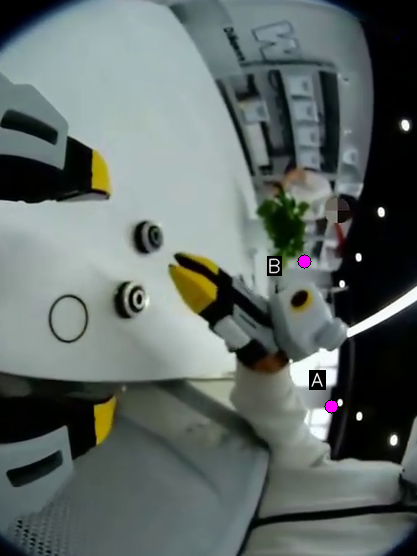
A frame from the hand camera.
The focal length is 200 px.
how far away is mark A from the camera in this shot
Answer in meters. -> 3.68
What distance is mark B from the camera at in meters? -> 4.24
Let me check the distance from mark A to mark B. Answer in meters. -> 3.74
